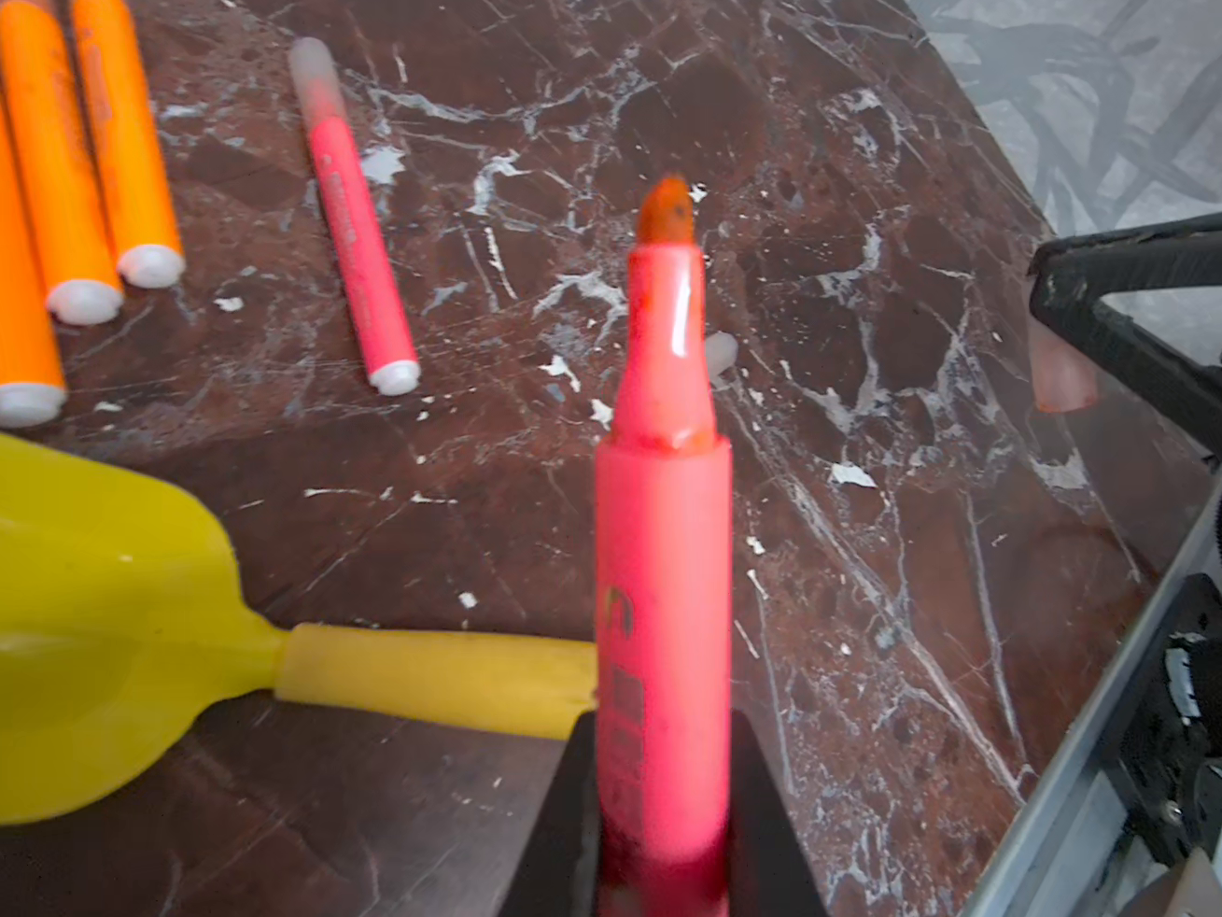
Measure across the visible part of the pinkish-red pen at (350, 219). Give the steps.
Actual size ≈ 13.5 cm
Edge pixels: (300, 38), (399, 394)
Size in the image = sqrt((399 - 300)^2 + (394 - 38)^2) = 370 px
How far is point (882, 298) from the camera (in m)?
0.38
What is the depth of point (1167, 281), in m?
0.16
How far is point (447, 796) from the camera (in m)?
0.17
